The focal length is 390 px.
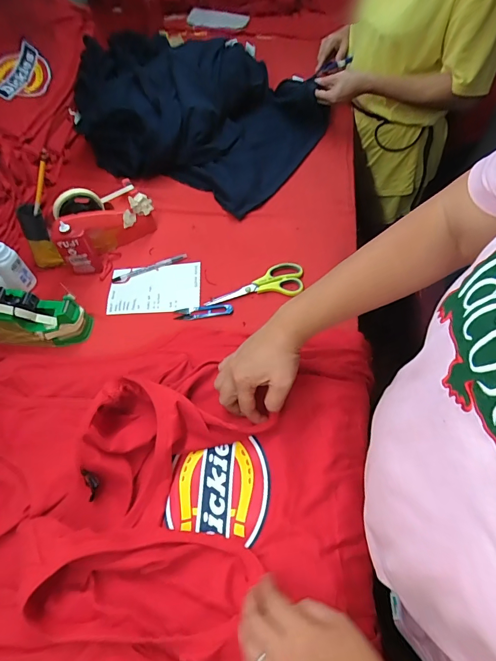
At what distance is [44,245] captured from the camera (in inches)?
27.73

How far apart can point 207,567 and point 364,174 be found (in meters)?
1.089

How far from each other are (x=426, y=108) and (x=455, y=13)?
186mm

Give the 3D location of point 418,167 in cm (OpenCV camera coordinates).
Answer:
(46.9, -45.0, 107.0)

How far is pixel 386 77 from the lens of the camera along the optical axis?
2.892ft

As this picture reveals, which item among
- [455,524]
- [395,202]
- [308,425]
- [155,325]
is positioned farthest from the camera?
[395,202]

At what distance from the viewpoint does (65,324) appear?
0.626 metres

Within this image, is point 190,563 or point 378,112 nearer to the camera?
point 190,563

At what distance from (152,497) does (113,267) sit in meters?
0.434

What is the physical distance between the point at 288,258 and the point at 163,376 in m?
0.335

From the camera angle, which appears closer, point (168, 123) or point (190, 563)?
point (190, 563)

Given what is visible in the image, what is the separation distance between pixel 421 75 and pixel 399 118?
0.346 feet

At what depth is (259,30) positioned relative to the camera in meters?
1.230

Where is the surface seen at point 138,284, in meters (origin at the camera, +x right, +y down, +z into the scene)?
(-0.204, -0.085, 0.722)

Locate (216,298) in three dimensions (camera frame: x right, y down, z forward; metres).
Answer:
(-0.056, -0.058, 0.698)

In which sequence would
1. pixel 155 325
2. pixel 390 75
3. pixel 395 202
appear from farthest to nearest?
pixel 395 202
pixel 390 75
pixel 155 325

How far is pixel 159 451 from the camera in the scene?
50.9 cm

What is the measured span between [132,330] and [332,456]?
1.257 feet

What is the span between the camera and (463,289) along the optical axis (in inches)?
11.24

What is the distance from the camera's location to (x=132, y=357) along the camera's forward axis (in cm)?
63.2

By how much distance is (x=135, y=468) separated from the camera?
1.753 feet

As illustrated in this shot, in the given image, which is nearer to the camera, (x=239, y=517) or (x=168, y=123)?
(x=239, y=517)

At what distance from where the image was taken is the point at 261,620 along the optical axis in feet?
1.222
